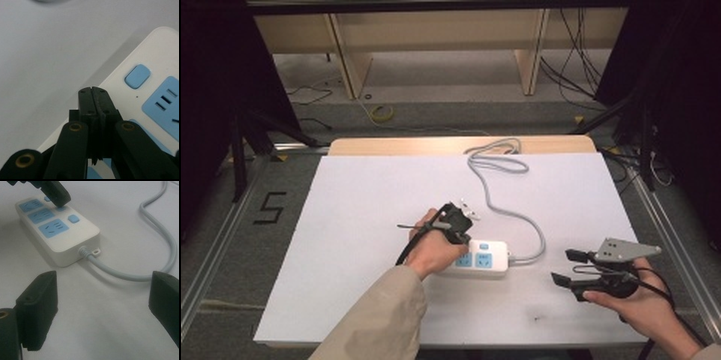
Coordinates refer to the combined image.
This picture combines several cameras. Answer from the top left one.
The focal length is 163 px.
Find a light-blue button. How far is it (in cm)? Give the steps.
Location: (137, 75)
Endpoints: (128, 85), (146, 67)
Apparent span = √((146 - 128)² + (85 - 67)²) = 25 px
True span ≈ 1.9 cm
Depth = focal length × true span / apparent span = 163 × 1.9 / 25 = 12.4 cm
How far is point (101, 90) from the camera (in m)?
0.107
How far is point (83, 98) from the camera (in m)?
0.091
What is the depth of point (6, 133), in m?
0.143
